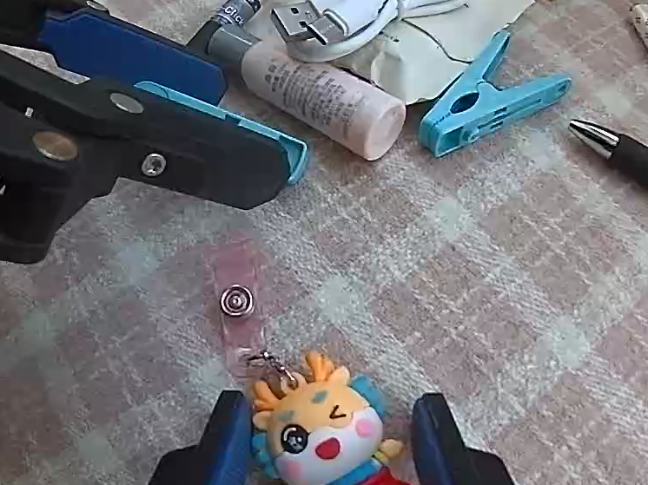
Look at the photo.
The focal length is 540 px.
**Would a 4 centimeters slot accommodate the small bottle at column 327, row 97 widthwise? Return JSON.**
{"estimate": true}

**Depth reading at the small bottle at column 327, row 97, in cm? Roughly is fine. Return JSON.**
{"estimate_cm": 15}

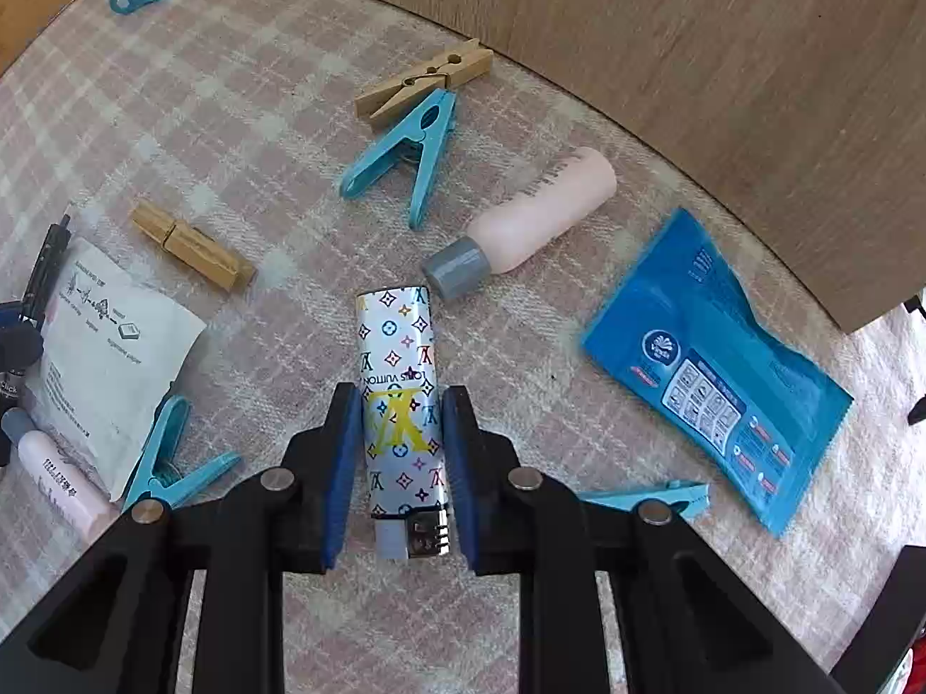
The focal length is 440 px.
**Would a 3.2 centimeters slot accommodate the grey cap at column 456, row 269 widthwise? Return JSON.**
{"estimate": true}

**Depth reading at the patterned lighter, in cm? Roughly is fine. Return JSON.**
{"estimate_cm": 12}

